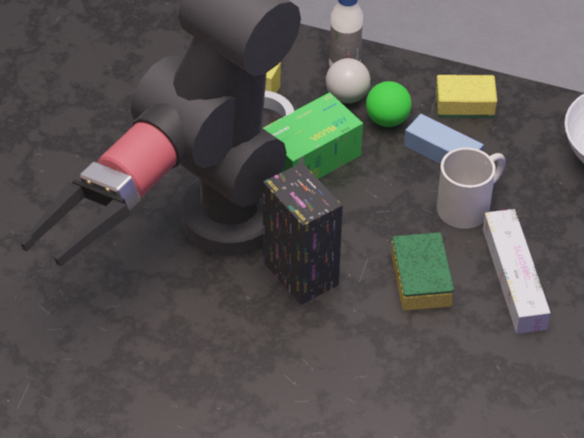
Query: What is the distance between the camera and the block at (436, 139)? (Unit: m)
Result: 2.70 meters
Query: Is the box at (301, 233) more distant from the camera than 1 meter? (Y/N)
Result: Y
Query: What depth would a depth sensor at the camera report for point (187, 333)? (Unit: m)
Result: 2.50 meters
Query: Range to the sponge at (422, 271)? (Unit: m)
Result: 2.53 meters
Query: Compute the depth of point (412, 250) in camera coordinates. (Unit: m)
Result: 2.56 meters
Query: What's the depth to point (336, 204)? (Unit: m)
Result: 2.44 meters
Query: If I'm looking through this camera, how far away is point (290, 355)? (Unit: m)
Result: 2.48 meters
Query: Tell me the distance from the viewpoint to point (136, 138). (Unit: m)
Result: 2.38 meters
